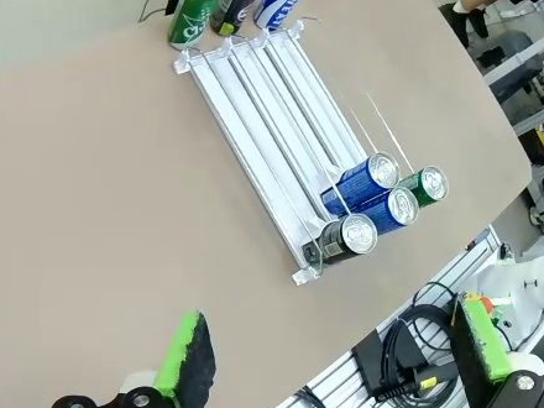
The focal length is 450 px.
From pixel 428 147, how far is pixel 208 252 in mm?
484

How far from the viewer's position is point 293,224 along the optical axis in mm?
655

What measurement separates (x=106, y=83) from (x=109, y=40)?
77 mm

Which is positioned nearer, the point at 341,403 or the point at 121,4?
the point at 341,403

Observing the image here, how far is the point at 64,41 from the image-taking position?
4.960 ft

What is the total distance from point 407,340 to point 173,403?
2.725ft

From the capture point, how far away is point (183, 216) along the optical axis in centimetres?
59.8

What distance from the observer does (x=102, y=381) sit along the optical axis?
0.496m

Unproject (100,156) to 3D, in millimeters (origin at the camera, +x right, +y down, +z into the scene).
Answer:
(-231, -63, 572)

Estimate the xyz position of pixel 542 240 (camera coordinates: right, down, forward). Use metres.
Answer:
(1.529, 0.216, 2.217)

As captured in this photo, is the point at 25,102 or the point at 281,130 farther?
the point at 281,130

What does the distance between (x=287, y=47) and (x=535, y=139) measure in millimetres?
2085

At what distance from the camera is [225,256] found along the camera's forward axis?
60.8 centimetres

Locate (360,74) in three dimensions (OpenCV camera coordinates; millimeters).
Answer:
(165, -243, 807)

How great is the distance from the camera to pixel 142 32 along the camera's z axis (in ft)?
2.116

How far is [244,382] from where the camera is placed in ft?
1.862

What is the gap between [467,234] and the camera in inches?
31.89

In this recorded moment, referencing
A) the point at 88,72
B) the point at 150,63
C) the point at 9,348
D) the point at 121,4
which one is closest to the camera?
the point at 9,348

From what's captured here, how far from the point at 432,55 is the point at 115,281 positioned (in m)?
0.802

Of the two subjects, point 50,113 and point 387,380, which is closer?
point 50,113

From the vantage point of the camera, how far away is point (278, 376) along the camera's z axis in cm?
58.8

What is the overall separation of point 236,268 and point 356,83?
1.368 feet

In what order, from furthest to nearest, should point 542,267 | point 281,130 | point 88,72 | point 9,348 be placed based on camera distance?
point 542,267, point 281,130, point 88,72, point 9,348
